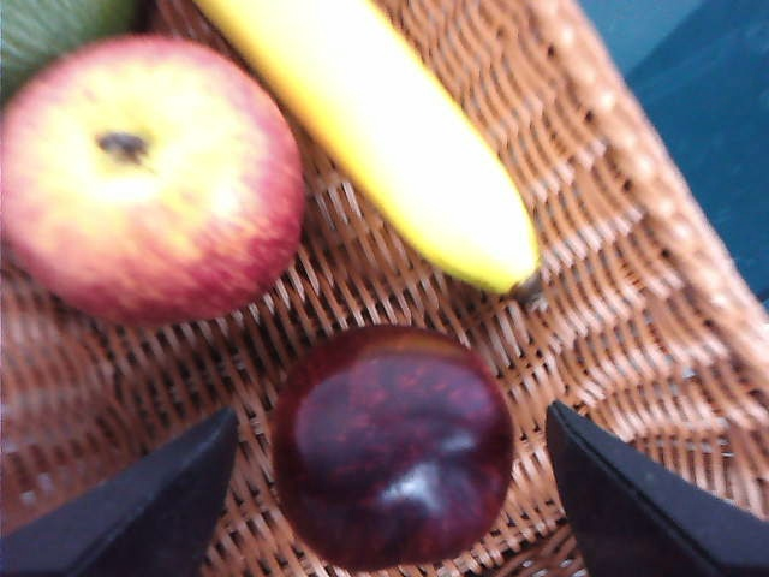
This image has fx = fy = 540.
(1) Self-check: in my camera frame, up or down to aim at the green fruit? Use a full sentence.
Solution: In the gripper's camera frame, the direction toward the green fruit is up.
